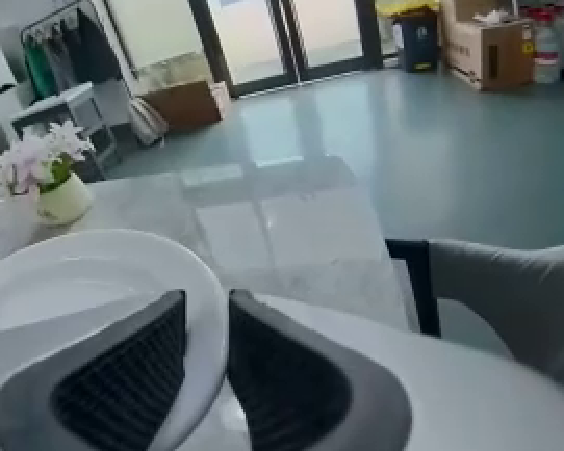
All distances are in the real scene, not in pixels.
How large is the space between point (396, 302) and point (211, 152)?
214.2cm

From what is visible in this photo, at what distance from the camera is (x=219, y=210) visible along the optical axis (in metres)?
0.49

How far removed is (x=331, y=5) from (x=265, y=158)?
174.3 centimetres

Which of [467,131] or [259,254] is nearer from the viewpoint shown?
[259,254]

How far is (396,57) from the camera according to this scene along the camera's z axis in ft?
9.11

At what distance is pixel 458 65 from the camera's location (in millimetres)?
2263

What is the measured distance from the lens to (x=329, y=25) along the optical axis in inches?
102.64

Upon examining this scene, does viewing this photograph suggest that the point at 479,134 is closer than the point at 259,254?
No

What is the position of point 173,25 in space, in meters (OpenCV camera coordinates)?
(-1.014, -1.939, 2.523)

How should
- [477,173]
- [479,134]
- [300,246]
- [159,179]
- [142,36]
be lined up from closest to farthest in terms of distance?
[300,246], [159,179], [477,173], [479,134], [142,36]

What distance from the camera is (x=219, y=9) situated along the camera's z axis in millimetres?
2457

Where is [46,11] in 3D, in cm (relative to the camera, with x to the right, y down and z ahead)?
(-226.7, -202.3, 202.2)

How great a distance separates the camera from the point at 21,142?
44.0cm

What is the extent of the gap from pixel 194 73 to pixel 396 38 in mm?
2025

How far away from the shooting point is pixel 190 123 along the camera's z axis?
2701mm

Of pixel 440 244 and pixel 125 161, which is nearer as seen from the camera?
pixel 440 244

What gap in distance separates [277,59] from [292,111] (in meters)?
0.72

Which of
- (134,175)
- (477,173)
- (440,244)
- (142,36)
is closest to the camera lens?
(440,244)

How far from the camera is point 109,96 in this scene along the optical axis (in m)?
2.48

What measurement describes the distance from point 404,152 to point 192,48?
2.25 metres

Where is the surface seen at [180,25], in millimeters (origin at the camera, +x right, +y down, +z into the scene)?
(-947, -1931, 2526)

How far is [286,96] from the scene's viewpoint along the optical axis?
279.7 cm

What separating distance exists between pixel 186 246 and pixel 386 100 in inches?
91.32
